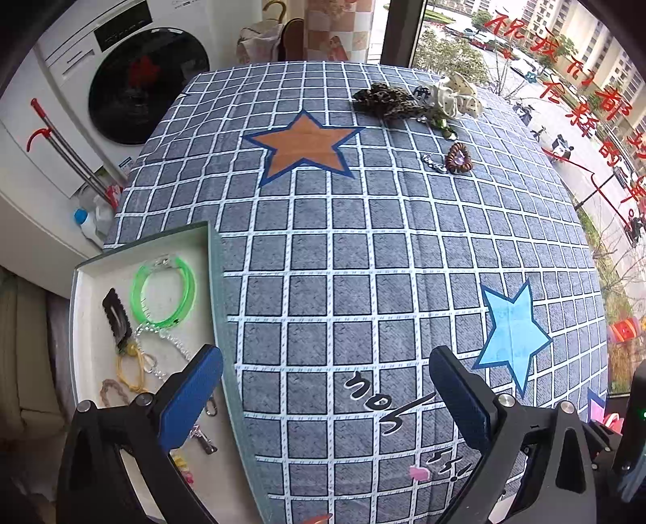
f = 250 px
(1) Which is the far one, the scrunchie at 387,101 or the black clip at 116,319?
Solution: The scrunchie.
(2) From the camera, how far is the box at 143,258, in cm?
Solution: Around 22.2 centimetres.
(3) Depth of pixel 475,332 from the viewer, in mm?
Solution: Roughly 212 millimetres.
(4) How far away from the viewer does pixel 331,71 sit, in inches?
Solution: Maybe 14.7 inches.
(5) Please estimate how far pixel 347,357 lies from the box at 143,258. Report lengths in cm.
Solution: Roughly 23.7 centimetres in a straight line.
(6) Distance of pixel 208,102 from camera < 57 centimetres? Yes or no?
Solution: yes
